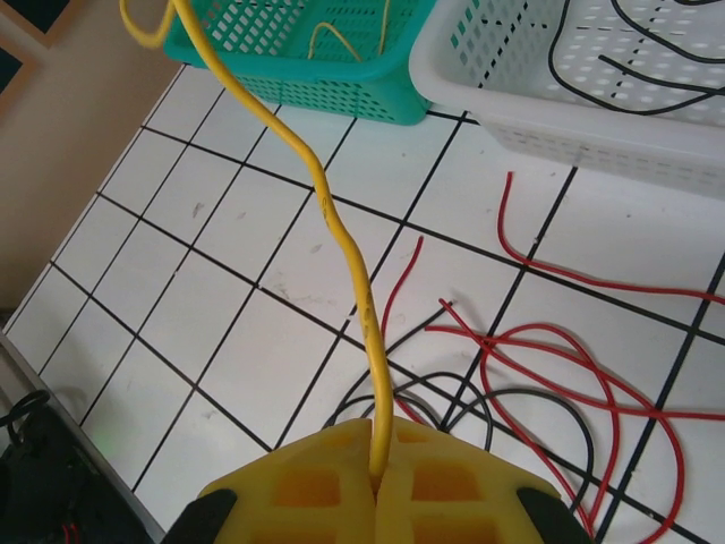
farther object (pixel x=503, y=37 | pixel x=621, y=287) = pixel x=503, y=37
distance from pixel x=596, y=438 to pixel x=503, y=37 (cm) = 26.8
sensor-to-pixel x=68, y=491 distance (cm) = 37.0
